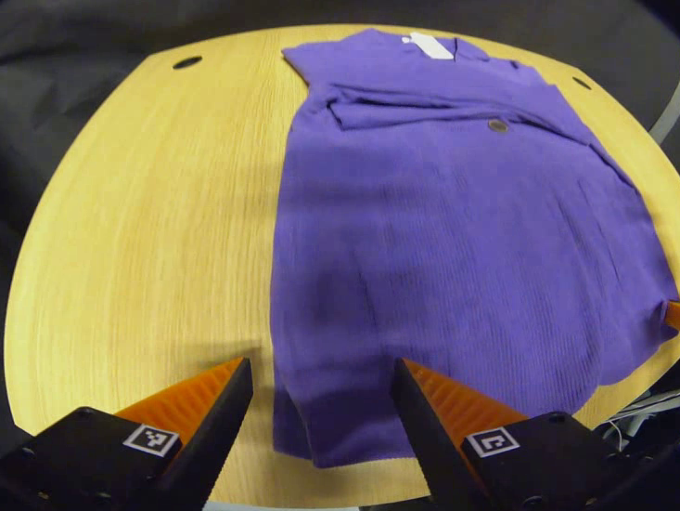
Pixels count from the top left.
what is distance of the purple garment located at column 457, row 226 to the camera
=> approximately 207 mm
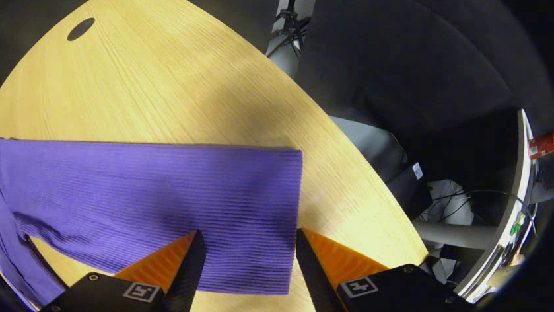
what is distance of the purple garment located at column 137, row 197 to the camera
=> approximately 136 mm
